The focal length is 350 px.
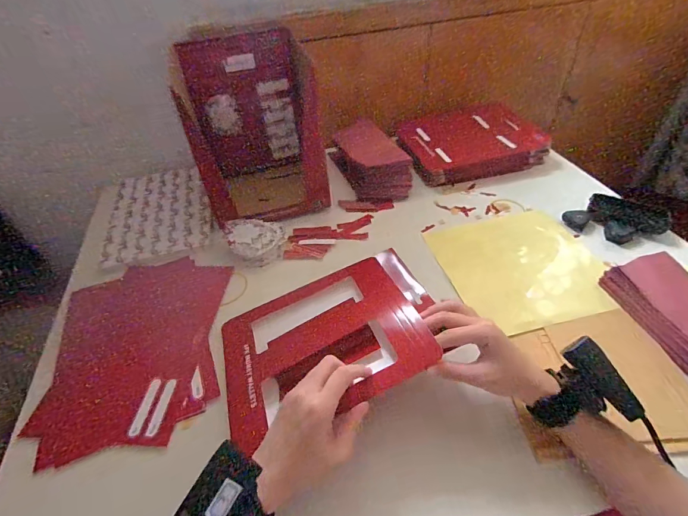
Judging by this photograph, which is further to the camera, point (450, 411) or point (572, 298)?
point (572, 298)

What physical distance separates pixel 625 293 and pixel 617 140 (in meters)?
1.115

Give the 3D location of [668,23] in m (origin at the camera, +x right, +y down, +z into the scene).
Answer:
(0.946, -0.684, 1.035)

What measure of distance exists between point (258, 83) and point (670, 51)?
4.090 ft

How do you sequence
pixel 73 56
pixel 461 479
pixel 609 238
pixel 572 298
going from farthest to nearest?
pixel 73 56 → pixel 609 238 → pixel 572 298 → pixel 461 479

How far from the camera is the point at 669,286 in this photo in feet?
1.473

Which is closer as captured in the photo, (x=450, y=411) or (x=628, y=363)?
(x=450, y=411)

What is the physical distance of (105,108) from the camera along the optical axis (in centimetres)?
69.0

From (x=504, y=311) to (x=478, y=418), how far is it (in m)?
0.179

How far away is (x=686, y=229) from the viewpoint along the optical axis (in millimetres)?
1183

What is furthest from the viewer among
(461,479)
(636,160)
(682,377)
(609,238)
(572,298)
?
(636,160)

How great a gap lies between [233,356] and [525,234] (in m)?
0.488

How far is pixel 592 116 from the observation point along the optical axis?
130.3 centimetres

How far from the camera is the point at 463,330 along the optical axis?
357 millimetres

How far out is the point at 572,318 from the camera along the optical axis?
45.7 centimetres

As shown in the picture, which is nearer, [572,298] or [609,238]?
[572,298]

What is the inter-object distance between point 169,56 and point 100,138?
24.1 cm

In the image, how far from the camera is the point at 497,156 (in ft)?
2.350

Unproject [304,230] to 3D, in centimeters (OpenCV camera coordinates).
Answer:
(-6.8, -4.6, 60.7)

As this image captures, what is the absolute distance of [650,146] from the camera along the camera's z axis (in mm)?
1197

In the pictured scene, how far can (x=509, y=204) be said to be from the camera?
628 millimetres

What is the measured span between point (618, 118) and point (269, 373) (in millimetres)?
1484

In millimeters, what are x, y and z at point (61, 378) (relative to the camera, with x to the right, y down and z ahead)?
(-339, 144, 425)
